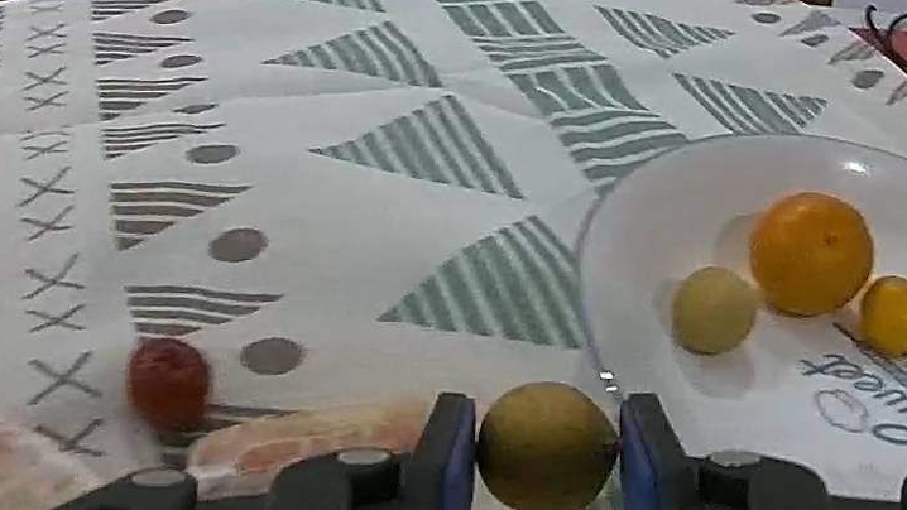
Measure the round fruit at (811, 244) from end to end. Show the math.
Physical size ~ 4.0 cm
Edge pixels: (811, 193), (811, 314)
Size in pixels = 314 - 193 = 121 px
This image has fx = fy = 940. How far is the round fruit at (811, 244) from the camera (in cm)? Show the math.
Distance = focal length * physical size / size in pixels = 940 * 4.0 / 121 = 31.1 cm
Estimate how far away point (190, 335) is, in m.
0.26
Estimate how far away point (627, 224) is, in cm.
29.2
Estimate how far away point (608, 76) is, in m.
0.43
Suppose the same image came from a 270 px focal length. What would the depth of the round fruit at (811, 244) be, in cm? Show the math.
Distance = focal length * physical size / size in pixels = 270 * 4.0 / 121 = 8.9 cm
